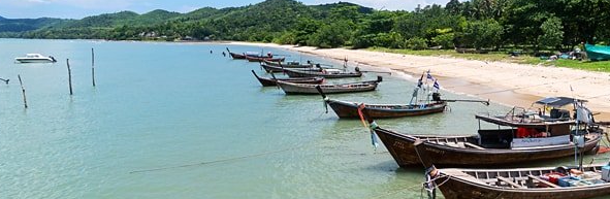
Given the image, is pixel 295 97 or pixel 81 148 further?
pixel 295 97

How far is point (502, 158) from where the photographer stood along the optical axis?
52.3 ft

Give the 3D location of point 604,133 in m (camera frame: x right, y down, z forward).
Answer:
(11.06, 1.26, 18.32)

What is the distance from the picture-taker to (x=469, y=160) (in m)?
15.7

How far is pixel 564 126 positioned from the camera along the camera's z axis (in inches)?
683

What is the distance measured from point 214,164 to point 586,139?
43.1 feet

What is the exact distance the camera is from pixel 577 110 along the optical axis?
16406 mm

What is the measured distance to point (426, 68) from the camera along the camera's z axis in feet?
175

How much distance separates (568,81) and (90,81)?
4154cm

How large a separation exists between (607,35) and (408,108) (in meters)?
39.0

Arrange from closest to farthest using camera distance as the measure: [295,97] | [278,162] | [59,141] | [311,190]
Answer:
[311,190], [278,162], [59,141], [295,97]

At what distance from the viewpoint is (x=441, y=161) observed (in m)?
15.6

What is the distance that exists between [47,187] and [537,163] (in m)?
16.0

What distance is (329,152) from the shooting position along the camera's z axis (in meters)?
19.6

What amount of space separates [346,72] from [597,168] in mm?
37989

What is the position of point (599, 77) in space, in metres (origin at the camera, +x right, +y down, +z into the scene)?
(19.40, -1.43, 32.63)

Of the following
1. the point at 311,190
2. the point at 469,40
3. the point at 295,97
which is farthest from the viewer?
the point at 469,40

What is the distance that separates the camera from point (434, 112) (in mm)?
26856

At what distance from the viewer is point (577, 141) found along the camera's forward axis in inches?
632

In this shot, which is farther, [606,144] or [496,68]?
[496,68]

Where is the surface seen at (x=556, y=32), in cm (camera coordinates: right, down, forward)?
(2535, -675, 4977)

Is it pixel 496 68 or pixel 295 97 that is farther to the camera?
pixel 496 68

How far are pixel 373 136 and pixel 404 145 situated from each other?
3.63 ft
